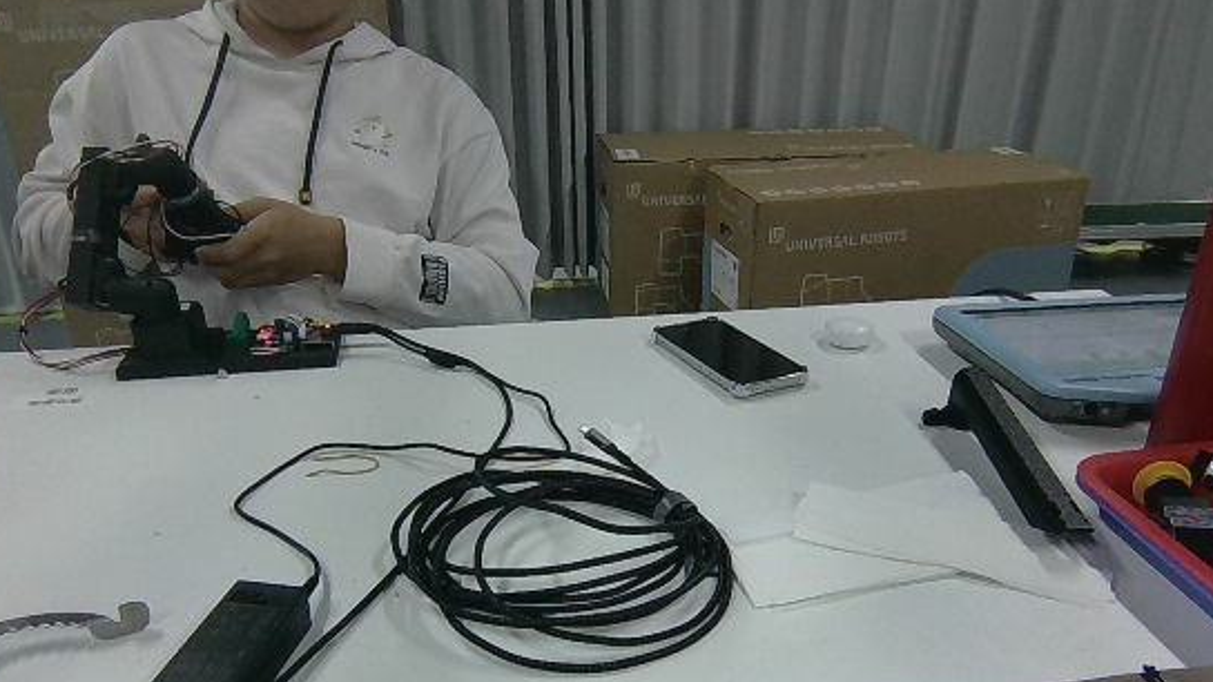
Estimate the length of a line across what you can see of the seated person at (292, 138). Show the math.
Physical span ≈ 55.3 cm
Edges: (51, 136), (501, 141)
Span in pixels = √((501 − 51)² + (141 − 136)²) = 450 px
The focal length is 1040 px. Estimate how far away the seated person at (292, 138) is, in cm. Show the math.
Depth = focal length × physical span ÷ span in pixels = 1040 × 55.3 ÷ 450 = 127.8 cm
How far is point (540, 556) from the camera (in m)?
0.693
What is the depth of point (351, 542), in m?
0.715
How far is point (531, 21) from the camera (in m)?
2.977
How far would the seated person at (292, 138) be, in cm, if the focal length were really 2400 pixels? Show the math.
Depth = focal length × physical span ÷ span in pixels = 2400 × 55.3 ÷ 450 = 294.9 cm
